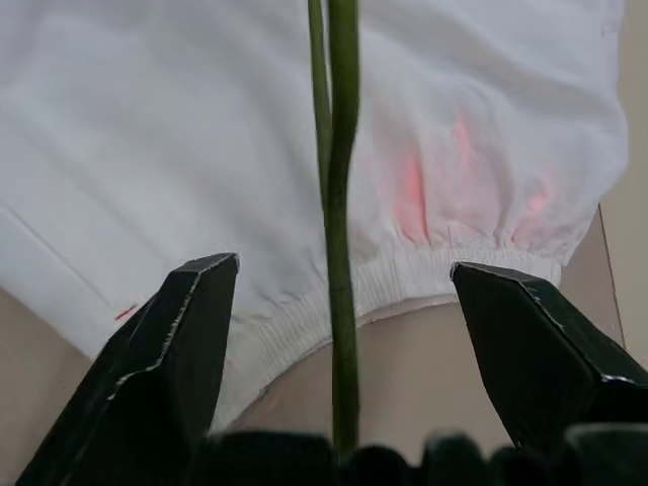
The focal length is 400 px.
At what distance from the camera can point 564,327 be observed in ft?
0.21

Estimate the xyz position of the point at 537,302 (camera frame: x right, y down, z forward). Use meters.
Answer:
(0.038, 0.010, 0.068)

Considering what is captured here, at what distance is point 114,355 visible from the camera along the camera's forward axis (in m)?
0.06

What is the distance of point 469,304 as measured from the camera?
0.09m

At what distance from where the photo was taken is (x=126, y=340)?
2.40 inches

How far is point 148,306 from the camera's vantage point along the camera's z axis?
67 mm

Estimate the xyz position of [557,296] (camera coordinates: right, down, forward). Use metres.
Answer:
(0.042, 0.009, 0.070)

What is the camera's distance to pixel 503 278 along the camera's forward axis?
0.08 meters

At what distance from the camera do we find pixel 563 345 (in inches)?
2.42

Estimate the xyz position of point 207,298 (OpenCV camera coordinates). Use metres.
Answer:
(-0.021, 0.011, 0.076)

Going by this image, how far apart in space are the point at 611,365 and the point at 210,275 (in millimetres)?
67

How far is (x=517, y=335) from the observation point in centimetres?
7.2

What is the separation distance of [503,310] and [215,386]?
2.31 inches

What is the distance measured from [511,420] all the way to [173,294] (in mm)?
66

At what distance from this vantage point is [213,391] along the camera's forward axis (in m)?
0.08
